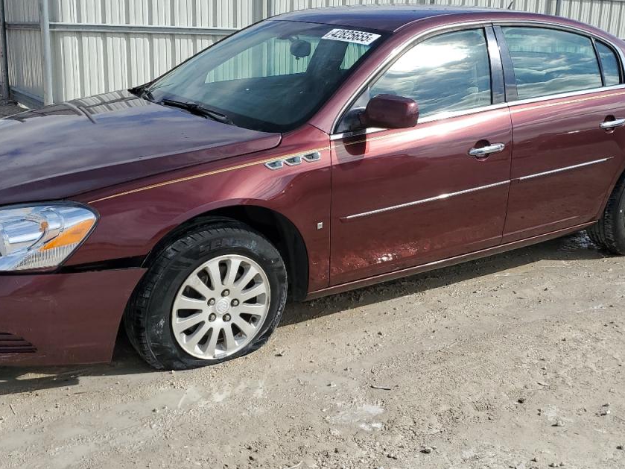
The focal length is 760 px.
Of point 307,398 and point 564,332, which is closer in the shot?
point 307,398

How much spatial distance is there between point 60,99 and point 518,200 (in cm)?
826

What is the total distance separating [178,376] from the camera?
3.48 m

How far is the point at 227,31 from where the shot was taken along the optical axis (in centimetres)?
1207

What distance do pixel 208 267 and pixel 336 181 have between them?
75cm

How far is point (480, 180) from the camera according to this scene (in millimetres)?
4200

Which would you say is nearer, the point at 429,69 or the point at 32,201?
the point at 32,201

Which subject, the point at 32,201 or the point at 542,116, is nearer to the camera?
the point at 32,201

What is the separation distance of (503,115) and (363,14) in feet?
3.30

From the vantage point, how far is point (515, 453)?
9.85 feet

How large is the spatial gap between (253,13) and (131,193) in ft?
31.8

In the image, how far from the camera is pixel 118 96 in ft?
14.8

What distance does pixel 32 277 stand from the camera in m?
3.00

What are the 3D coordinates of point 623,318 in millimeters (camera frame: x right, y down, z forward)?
(1773, 478, 4354)

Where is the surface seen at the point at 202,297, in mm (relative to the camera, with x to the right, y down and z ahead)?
(-497, 281, 3427)

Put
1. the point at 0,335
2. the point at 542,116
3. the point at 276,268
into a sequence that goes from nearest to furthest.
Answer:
the point at 0,335 → the point at 276,268 → the point at 542,116

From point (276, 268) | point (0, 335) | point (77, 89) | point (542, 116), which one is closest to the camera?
point (0, 335)

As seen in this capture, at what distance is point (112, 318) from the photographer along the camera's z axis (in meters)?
3.21

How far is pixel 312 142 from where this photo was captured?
3606 mm

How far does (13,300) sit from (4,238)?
0.80ft

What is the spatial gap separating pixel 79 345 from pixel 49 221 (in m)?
0.55

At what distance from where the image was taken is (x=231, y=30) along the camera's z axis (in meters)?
12.2

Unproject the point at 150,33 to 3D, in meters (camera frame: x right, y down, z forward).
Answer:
(-2.45, -3.03, 11.33)
